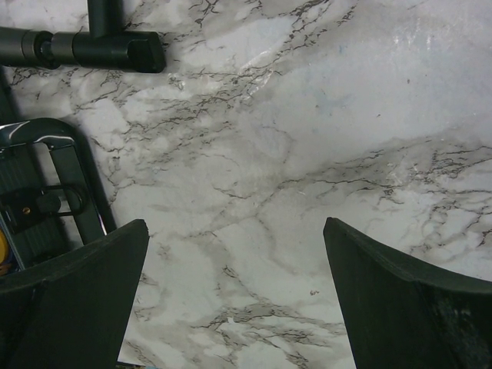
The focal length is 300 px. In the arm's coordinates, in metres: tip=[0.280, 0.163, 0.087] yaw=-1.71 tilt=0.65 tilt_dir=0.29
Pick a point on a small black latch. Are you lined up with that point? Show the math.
Small black latch: at (24, 207)
Spot straight below the gripper: (270, 185)
Error right in the image ≈ -0.193 m
Error up in the image ≈ -0.022 m
Image right, in the arm's axes = (cos(yaw), sin(yaw)) = (cos(-1.71), sin(-1.71)) = (-0.139, -0.990)
Image up, in the arm's axes = (-sin(yaw), cos(yaw)) = (0.990, -0.139)
Move = error right × image right + error up × image up = -0.193 × (-0.139, -0.990) + (-0.022) × (0.990, -0.139) = (0.005, 0.194) m
New position = tip + move = (0.280, 0.163) + (0.005, 0.194) = (0.285, 0.357) m
Distance to move = √(0.005² + 0.194²) = 0.194 m
Lined up (within 0.02 m)? 0.194 ≥ 0.02, so no
